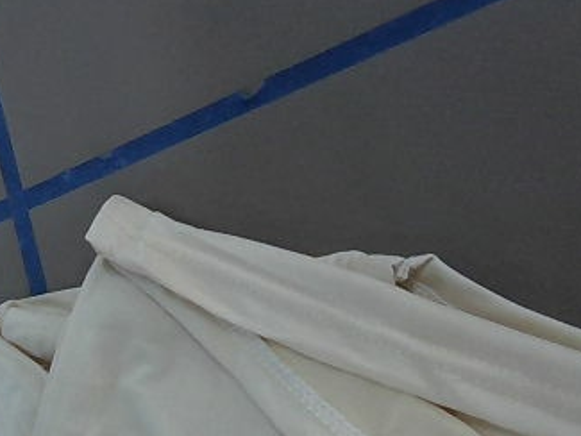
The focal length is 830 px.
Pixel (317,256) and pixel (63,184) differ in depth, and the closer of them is pixel (317,256).
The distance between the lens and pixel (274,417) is 12.0 in.
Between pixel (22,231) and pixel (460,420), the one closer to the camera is pixel (460,420).
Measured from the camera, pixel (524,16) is 11.8 in away.
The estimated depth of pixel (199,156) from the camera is 13.5 in.
